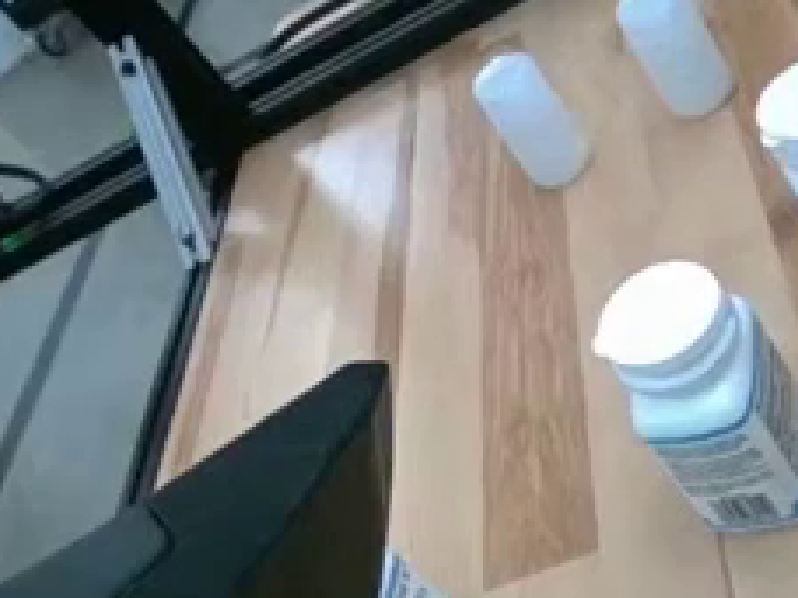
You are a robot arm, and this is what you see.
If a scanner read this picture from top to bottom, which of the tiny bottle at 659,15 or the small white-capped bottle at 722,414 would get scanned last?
the small white-capped bottle
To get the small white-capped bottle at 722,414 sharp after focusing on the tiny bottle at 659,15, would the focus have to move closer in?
yes
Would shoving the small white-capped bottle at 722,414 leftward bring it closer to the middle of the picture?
yes
